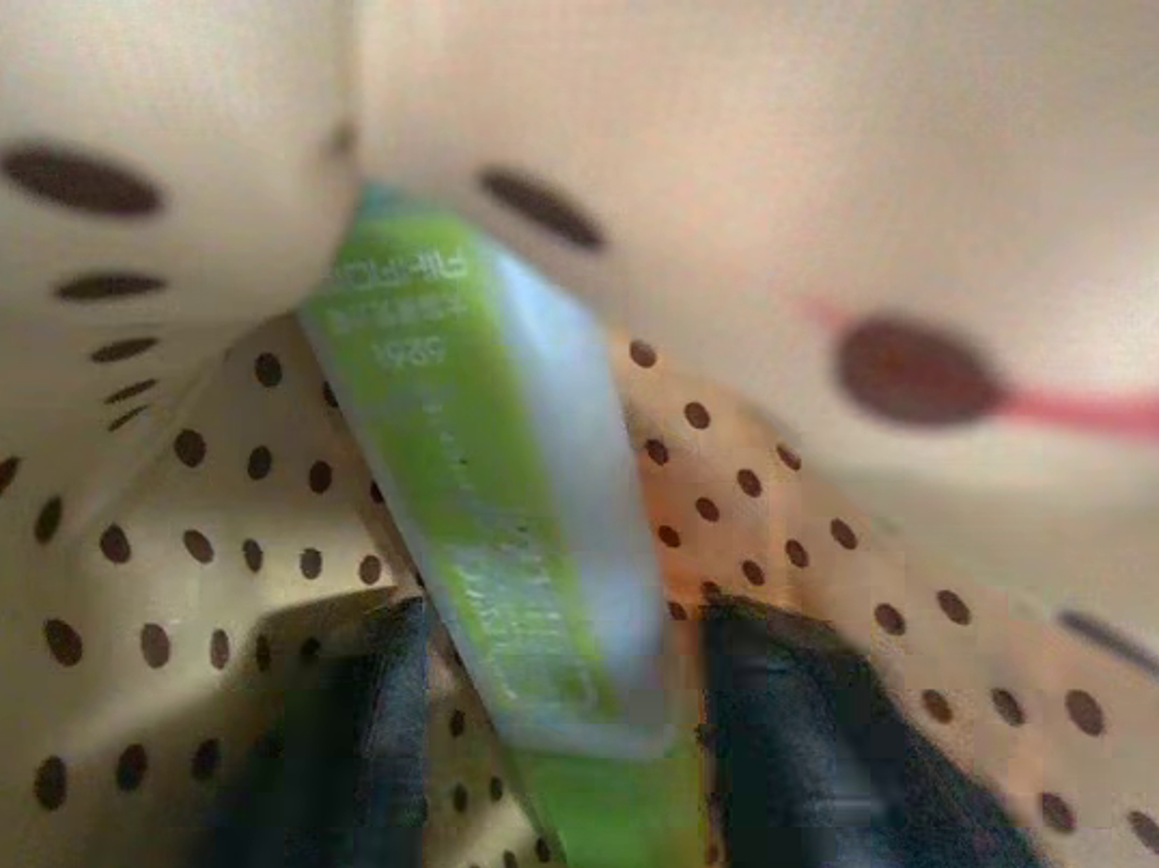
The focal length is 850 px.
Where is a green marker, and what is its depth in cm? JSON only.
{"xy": [470, 375], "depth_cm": 8.0}
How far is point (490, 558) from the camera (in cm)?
9.4
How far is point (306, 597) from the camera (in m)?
0.109
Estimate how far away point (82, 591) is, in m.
0.084
